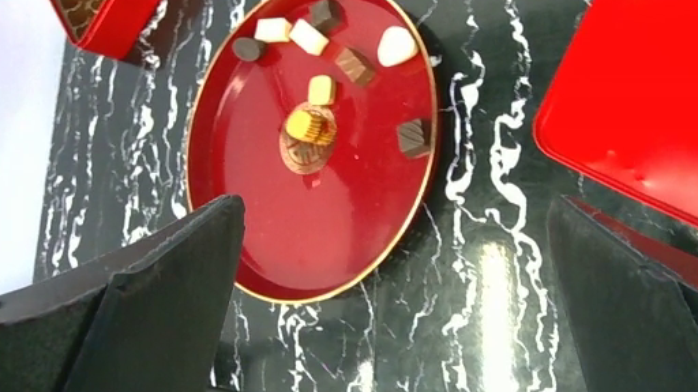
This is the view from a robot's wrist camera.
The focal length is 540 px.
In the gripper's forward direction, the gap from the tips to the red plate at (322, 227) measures 168 mm.
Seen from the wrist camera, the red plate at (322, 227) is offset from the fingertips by 67 mm left.
